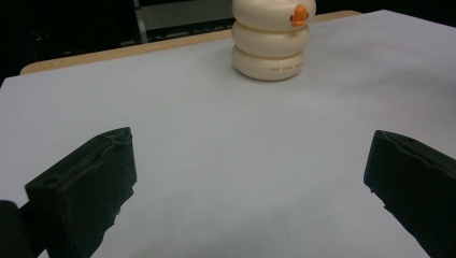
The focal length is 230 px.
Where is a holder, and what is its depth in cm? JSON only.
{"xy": [271, 41], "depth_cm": 27.6}
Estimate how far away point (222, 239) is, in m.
0.15
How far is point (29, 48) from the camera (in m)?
1.12
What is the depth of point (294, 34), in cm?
27.5
